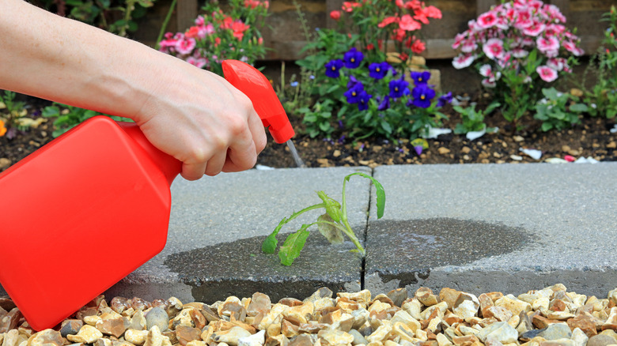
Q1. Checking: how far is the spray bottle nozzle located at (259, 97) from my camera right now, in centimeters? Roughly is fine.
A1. 79 cm

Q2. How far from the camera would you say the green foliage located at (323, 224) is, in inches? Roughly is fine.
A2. 34 in

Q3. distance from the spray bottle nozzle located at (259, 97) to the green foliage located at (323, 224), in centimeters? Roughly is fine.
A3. 15 cm

